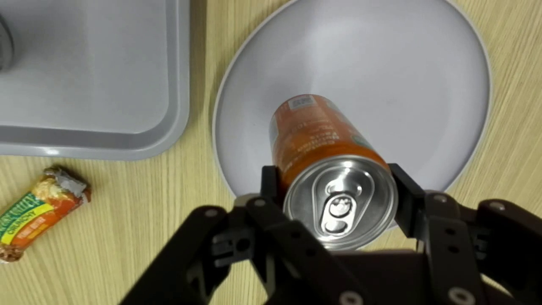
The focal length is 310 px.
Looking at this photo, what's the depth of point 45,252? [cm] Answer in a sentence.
From the lens, point 45,252 is about 33.5 cm away.
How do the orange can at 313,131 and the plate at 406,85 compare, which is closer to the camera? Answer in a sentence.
Between the plate at 406,85 and the orange can at 313,131, the nearer to the camera turns out to be the orange can.
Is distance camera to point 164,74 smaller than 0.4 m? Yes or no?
yes
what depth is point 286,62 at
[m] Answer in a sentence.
In this image, the depth of point 286,62 is roughly 0.267 m.
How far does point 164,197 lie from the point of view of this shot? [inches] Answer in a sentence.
In this image, the depth of point 164,197 is roughly 12.6 in.
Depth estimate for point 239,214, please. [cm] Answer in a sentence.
Along the camera's viewing axis, point 239,214 is 12.0 cm out.
